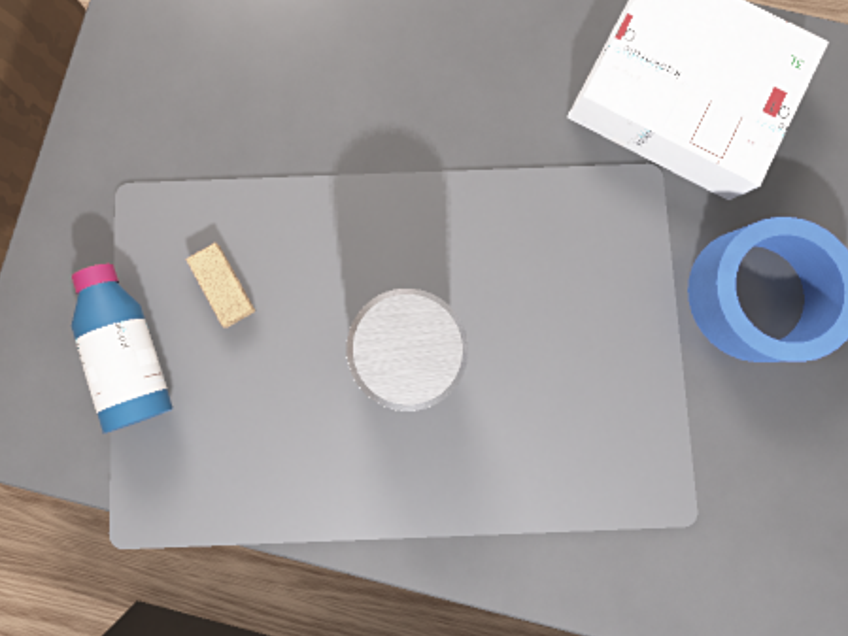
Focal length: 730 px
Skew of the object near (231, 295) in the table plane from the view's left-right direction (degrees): 60°
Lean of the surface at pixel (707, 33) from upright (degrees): 90°
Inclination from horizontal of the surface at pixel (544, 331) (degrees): 0°
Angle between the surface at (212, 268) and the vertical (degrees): 90°
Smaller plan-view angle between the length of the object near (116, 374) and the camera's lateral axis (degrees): 70°
